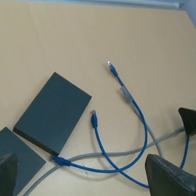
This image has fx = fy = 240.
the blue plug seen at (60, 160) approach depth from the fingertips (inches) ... 6.3
